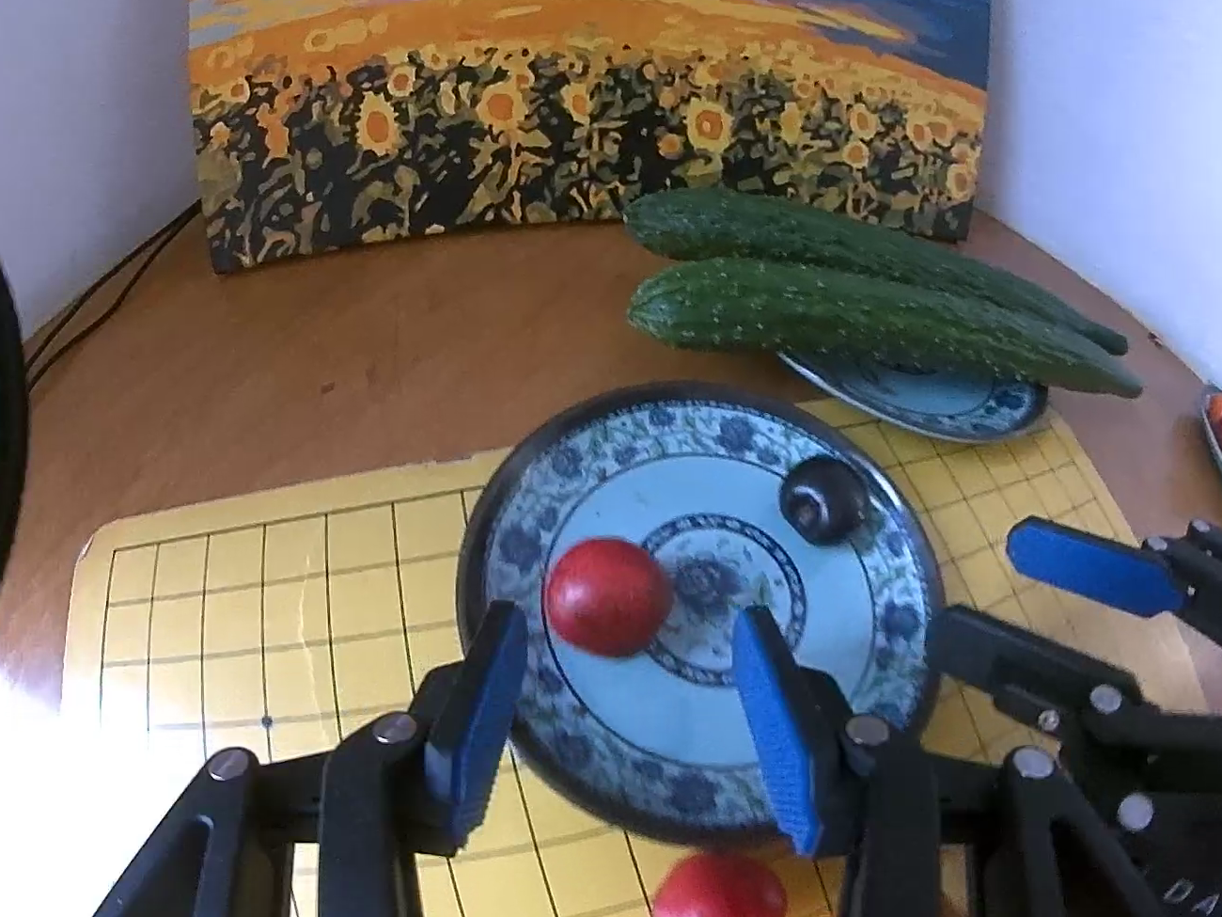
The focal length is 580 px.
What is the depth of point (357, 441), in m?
0.196
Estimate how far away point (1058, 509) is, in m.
0.210
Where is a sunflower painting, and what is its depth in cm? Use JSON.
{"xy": [585, 45], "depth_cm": 23.1}
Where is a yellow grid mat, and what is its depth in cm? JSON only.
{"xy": [209, 638], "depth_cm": 14.0}
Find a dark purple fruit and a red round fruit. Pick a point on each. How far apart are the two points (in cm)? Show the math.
Dark purple fruit: pixel (824, 498), depth ≈ 16.6 cm
Red round fruit: pixel (608, 595), depth ≈ 13.6 cm
Offset across the image ≈ 6.8 cm
Depth offset = 16.6 - 13.6 = 3.0 cm
Total distance = sqrt(offset across the image^2 + depth offset^2) = sqrt(6.8^2 + 3.0^2) = 7.4 cm
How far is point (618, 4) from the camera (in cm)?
22.0
